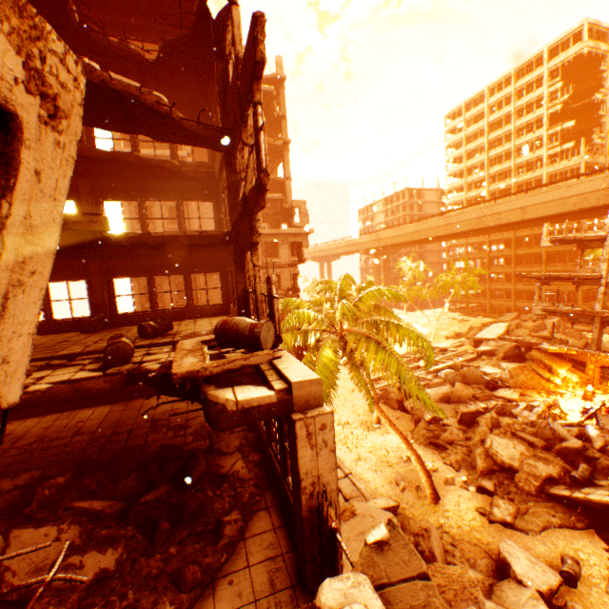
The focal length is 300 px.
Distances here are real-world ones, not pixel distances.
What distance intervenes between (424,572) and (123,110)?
351 inches

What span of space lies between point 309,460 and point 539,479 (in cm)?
1576

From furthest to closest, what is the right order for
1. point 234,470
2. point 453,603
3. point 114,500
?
point 453,603 > point 234,470 > point 114,500

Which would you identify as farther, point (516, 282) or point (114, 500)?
point (516, 282)

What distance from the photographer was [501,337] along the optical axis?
27.5 metres

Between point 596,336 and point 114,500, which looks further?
point 596,336

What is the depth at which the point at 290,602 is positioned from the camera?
4.29m

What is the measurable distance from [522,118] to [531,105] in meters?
3.47

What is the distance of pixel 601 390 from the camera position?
22.7 m

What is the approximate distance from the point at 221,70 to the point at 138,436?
35.2ft

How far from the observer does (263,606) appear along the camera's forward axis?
4266 mm

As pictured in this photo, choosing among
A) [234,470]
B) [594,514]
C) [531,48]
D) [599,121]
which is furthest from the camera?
[599,121]

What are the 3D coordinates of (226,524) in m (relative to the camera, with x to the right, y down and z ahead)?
(-1.34, 3.82, 5.27)

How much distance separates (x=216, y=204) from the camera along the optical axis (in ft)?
42.8

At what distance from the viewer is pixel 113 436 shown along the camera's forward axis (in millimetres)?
9438

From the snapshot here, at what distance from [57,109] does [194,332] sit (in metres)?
8.60

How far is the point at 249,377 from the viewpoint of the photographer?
528cm

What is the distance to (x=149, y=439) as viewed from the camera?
9.10m

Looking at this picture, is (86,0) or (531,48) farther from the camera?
(86,0)

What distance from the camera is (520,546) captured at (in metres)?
11.1

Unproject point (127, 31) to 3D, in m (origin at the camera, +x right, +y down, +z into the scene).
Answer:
(-6.70, -10.35, 11.55)

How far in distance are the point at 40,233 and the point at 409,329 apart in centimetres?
1449

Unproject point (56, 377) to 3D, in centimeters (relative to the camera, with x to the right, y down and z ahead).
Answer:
(-487, 143, 598)
